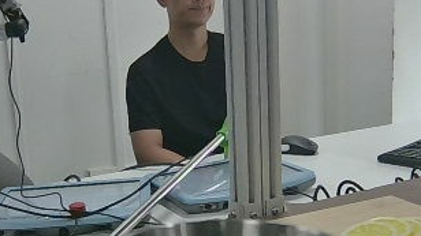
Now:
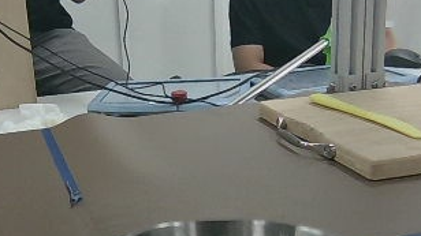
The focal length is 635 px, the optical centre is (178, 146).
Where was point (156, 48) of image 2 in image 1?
[52, 126]
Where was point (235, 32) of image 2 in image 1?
[134, 116]
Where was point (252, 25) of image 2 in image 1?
[150, 110]
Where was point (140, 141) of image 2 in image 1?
out of view
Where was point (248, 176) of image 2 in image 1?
out of view
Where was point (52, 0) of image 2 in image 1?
out of view
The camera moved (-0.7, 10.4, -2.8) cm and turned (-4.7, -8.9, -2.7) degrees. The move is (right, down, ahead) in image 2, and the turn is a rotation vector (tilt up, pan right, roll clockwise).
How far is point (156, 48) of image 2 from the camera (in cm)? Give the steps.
Match in image 1: (52, 126)
Lens distortion: small
Corrected for the turn = (52, 126) rotated by (4.7, 8.9, 2.7) degrees = (154, 71)
Disparity in y = 71 - 48 = 23 px
Pixels from centre = 71 - 146 = -75 px
Depth = (focal length * move down - pixels from centre * move ahead) / disparity = (635 * 10.4 - (-75) * (-2.8)) / 23 = (6604 - 210) / 23 = 6394 / 23 = 278.0 cm
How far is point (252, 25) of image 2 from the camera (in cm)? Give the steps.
Match in image 1: (150, 110)
Lens distortion: small
Corrected for the turn = (150, 110) rotated by (4.7, 8.9, 2.7) degrees = (252, 58)
Disparity in y = 58 - 25 = 33 px
Pixels from centre = 58 - 146 = -88 px
Depth = (focal length * move down - pixels from centre * move ahead) / disparity = (635 * 10.4 - (-88) * (-2.8)) / 33 = (6604 - 246.4) / 33 = 6357.6 / 33 = 192.7 cm
